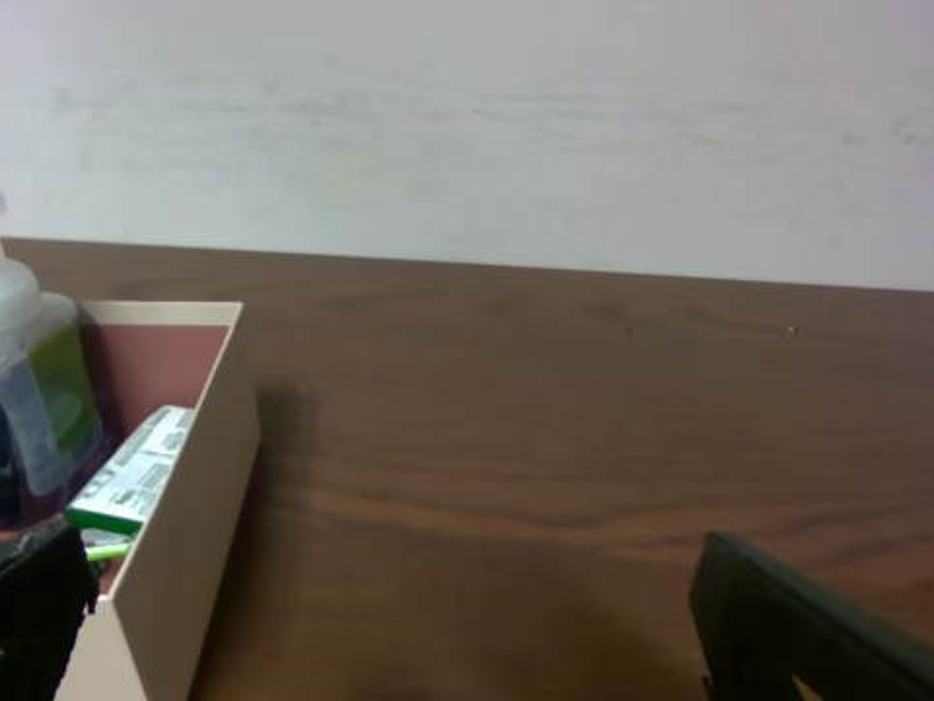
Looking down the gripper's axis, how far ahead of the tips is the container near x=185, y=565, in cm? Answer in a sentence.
That'd be 11.2 cm.

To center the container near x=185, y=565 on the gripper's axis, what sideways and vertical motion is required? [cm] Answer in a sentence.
It's 7.5 cm left and 10.4 cm down.

